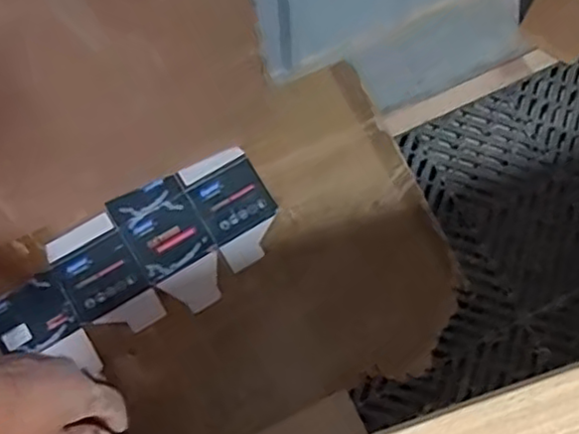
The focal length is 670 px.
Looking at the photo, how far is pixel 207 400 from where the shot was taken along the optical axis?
107.8 cm

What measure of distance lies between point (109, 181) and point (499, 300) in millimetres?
683

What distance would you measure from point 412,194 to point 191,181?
388mm

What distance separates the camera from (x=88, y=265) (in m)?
1.138

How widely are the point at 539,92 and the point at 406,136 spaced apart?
0.901 feet

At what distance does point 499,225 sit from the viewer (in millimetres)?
1154

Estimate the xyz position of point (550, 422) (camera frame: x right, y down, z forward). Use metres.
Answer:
(0.158, 0.124, 0.393)

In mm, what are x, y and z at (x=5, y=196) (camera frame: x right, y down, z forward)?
(-423, -31, 1028)

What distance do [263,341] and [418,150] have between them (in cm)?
44.2

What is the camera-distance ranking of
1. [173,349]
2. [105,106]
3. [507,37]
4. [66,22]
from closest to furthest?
[66,22], [105,106], [173,349], [507,37]

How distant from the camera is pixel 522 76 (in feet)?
4.067

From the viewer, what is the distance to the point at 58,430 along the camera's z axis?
17.54 inches

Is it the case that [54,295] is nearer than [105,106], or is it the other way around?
[105,106]

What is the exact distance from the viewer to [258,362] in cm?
109.7

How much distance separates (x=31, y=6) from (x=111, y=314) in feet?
1.755

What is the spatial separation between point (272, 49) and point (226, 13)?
0.297 meters

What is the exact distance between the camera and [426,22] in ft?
4.014

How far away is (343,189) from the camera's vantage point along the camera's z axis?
1.171 metres

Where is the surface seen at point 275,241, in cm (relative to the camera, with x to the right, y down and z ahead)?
(-2.3, 4.2, 114.3)

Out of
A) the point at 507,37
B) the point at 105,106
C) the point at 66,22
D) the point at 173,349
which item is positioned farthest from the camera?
the point at 507,37

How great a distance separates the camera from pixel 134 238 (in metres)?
1.149

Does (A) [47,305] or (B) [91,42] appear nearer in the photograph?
(B) [91,42]

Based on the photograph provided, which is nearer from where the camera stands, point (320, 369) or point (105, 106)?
point (105, 106)
